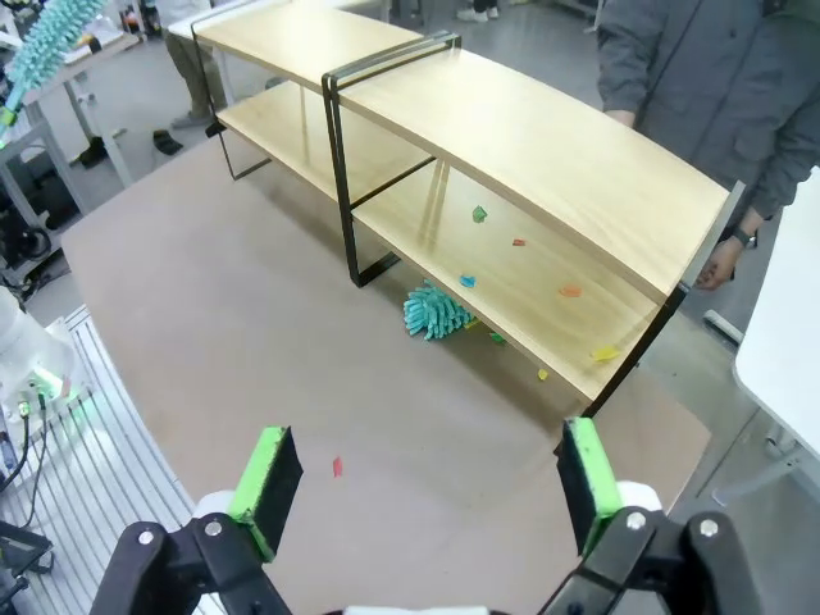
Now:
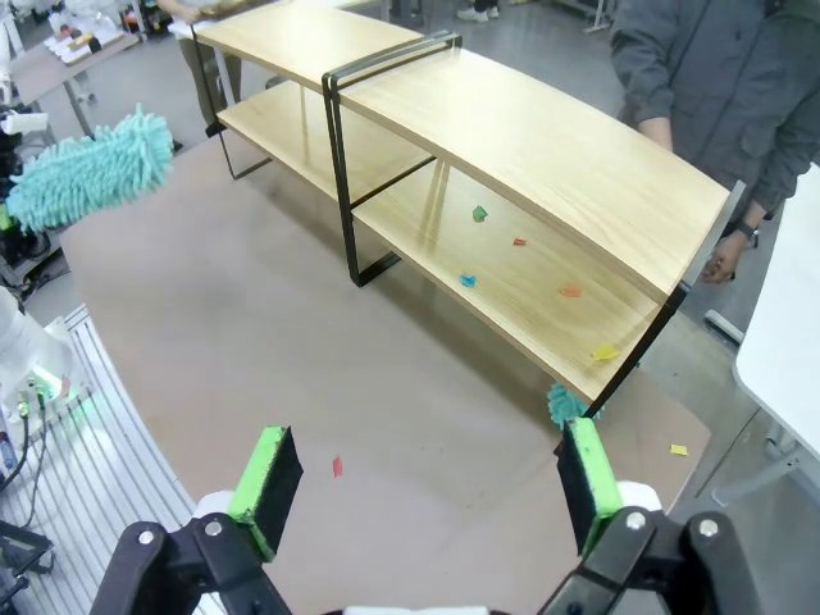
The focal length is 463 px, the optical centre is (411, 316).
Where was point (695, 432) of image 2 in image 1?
[694, 432]
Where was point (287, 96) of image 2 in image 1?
[287, 97]
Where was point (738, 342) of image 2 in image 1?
[737, 342]
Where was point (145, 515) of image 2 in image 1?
[145, 515]
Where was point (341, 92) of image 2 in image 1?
[341, 93]
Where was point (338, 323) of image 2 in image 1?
[338, 323]
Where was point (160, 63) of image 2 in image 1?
[160, 63]
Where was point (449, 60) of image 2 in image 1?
[448, 61]
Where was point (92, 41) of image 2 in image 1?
[93, 41]
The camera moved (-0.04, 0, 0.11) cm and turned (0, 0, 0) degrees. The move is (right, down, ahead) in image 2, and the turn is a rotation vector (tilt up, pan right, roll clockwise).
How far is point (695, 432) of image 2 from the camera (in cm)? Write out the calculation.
Match in image 1: (694, 432)
Lens distortion: too large to triangulate
Depth by eye ≈ 59.2 cm
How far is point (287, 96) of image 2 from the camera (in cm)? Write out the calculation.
Match in image 1: (287, 97)
Lens distortion: too large to triangulate
Depth by eye ≈ 80.3 cm
